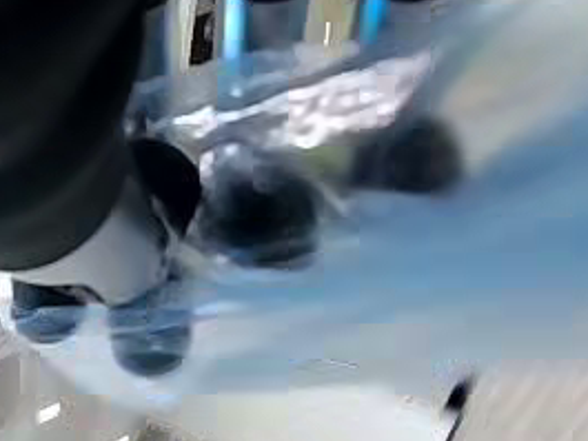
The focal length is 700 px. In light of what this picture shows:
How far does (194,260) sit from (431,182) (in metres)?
0.051

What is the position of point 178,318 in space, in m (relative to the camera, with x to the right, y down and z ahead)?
(-0.020, 0.017, 0.122)

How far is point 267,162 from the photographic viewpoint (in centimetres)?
12.2

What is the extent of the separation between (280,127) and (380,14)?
2.2cm

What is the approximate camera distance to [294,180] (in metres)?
0.123

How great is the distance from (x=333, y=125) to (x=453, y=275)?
4.8 centimetres

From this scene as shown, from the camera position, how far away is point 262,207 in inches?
4.77

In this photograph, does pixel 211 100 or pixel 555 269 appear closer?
pixel 211 100

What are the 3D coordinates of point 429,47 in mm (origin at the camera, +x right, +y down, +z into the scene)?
(23, -30, 138)

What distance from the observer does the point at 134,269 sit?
0.094 metres

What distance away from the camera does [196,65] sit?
12.7 cm

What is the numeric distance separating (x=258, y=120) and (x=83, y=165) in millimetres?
64

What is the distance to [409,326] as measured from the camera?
15.9 cm

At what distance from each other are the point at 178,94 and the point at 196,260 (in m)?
0.029

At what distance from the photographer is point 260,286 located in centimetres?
12.5

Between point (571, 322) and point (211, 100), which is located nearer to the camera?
point (211, 100)

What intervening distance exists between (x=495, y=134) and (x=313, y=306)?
6.7cm

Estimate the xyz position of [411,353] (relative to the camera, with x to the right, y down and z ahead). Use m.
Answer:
(0.026, 0.031, 0.169)

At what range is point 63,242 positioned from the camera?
71 millimetres

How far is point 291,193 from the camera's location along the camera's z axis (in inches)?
4.83
